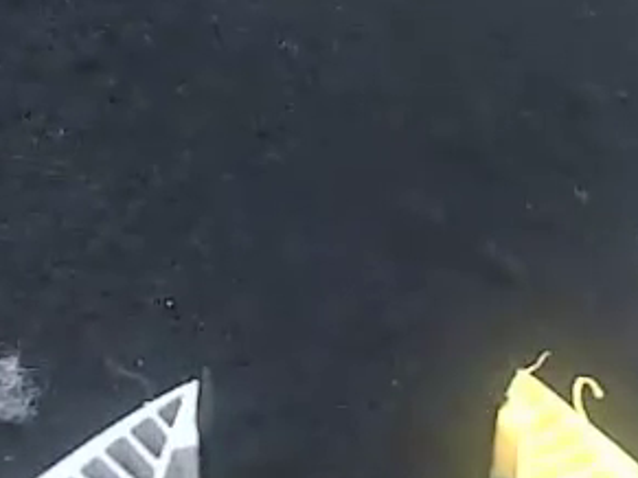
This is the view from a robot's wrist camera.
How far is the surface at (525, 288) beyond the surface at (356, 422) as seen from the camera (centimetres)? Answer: 3.2
